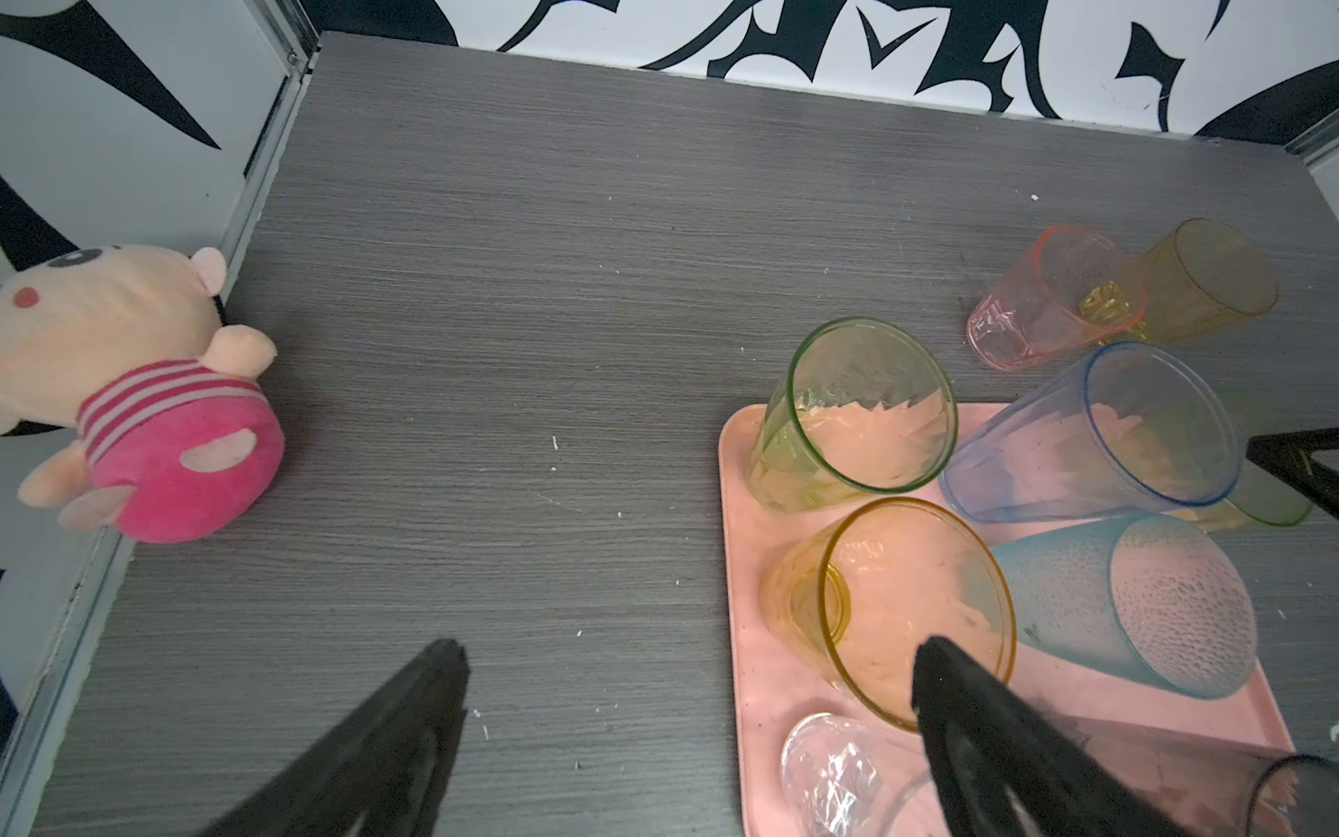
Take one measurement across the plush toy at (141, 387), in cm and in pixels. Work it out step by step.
Real span ≈ 16.5 cm
Opposite edges: (141, 246), (141, 540)
Span in pixels = 540 - 246 = 294 px
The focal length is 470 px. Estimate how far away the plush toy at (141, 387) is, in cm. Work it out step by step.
Depth = focal length × real span / span in pixels = 470 × 16.5 / 294 = 26.4 cm
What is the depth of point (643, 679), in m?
0.293
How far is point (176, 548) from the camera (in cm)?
28.8
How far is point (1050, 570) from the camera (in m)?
0.264
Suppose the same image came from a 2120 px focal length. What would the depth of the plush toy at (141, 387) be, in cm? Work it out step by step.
Depth = focal length × real span / span in pixels = 2120 × 16.5 / 294 = 119.0 cm
